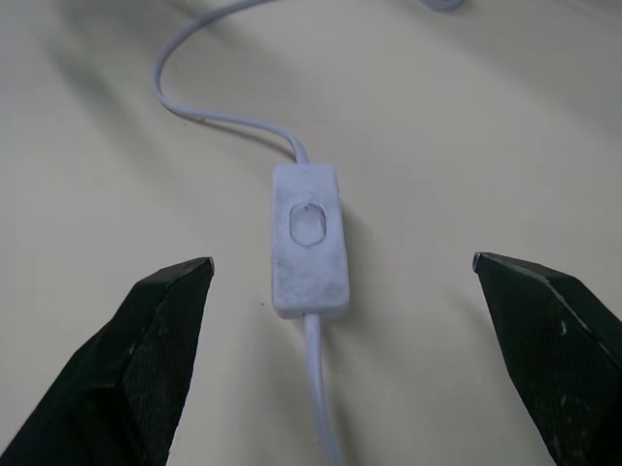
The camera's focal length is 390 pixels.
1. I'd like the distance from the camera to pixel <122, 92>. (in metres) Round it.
0.22 metres
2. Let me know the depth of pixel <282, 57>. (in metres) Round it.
0.23 metres
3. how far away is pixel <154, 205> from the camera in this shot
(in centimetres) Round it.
18 centimetres
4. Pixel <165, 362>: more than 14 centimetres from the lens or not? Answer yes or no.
no
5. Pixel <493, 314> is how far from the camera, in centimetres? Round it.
9 centimetres
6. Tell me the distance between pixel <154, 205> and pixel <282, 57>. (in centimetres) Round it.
12 centimetres
